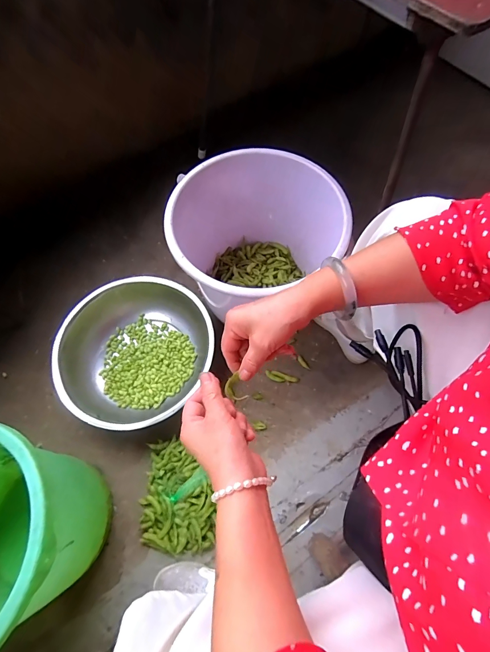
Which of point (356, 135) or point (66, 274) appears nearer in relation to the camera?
point (66, 274)

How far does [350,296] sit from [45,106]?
0.996 metres

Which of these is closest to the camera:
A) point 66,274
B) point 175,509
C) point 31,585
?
point 31,585

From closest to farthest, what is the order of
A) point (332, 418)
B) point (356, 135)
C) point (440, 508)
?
point (440, 508) → point (332, 418) → point (356, 135)

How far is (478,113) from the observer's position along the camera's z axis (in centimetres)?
112.8

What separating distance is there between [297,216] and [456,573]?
0.731m

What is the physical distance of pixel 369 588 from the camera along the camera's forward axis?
31.7 centimetres

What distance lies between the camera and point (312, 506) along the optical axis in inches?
26.93

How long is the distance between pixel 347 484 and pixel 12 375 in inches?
33.42

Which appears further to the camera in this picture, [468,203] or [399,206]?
[399,206]

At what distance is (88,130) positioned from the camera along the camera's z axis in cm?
94.8

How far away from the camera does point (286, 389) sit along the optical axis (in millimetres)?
788

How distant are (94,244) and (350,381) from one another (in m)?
0.853

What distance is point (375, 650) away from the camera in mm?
264

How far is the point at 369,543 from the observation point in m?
0.347

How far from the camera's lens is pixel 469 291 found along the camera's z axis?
0.312m

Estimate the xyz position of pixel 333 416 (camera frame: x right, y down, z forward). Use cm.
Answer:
(21.1, 21.7, 76.0)

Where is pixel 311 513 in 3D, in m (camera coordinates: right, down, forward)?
(0.142, 0.400, 0.679)

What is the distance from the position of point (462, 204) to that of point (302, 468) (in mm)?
598

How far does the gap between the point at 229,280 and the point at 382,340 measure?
1.619 ft

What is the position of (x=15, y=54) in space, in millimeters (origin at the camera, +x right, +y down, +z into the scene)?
(-537, -634, 767)

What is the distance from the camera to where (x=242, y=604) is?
0.227 meters
